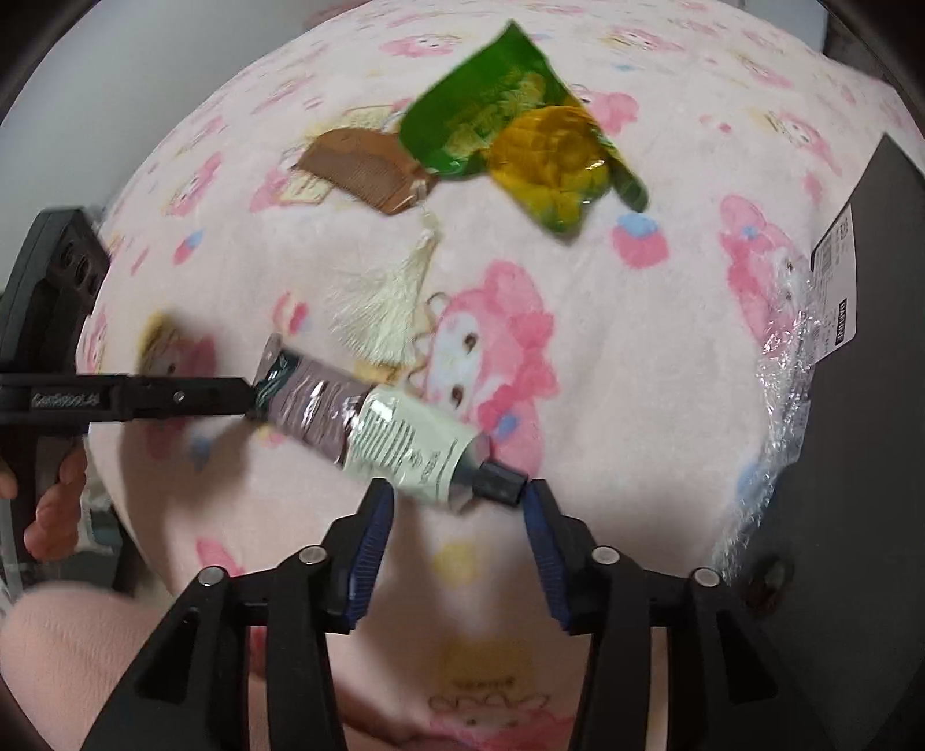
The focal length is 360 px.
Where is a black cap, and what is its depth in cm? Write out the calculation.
Location: (499, 483)
Opposite edges: (493, 501), (505, 465)
Span in pixels = √((505 − 493)² + (501 − 465)²) = 38 px
Physical span ≈ 1.3 cm
Depth = focal length × physical span / span in pixels = 360 × 1.3 / 38 = 12.3 cm
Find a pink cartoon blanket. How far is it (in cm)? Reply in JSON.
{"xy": [605, 356], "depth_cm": 12.2}
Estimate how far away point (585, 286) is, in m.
0.13
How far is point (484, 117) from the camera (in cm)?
14.8
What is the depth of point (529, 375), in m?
0.13
